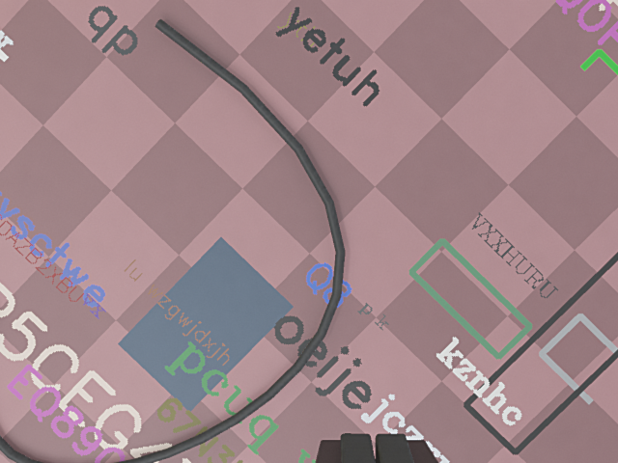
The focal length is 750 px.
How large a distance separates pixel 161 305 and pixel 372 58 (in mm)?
159

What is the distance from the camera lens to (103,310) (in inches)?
14.64

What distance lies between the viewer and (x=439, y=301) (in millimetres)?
369

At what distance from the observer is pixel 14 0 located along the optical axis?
361 mm

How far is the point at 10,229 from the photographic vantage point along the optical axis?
369 millimetres

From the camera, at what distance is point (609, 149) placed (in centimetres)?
36.1

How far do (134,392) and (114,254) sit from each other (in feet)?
0.23

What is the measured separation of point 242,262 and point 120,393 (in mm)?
91

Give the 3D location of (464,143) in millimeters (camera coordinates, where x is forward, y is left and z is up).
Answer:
(362, -75, 43)

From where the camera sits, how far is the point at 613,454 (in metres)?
0.37

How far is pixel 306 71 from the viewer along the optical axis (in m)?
0.36

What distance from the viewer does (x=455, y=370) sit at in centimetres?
37.1

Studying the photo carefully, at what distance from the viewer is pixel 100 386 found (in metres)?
0.38

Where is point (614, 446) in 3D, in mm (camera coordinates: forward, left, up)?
(373, -152, -107)

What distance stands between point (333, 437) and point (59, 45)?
235 millimetres

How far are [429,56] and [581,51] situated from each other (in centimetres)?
7.3

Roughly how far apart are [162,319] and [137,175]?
73mm

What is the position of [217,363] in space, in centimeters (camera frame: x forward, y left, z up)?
(37.3, 4.5, -6.6)
